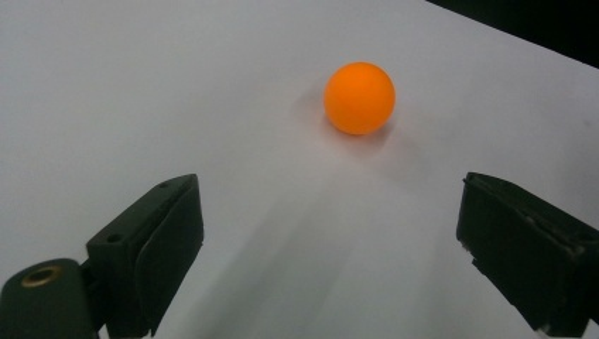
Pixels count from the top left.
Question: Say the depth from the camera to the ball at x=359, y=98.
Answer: around 160 millimetres

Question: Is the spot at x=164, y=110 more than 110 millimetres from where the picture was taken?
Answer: yep

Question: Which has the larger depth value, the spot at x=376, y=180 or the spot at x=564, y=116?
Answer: the spot at x=564, y=116

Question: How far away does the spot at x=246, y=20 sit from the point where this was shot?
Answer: around 241 millimetres

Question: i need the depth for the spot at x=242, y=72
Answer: around 205 millimetres

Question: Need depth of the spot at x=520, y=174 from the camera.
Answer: around 180 millimetres

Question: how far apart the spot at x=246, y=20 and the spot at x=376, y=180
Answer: around 167 millimetres

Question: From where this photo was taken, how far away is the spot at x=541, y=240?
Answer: around 60 millimetres

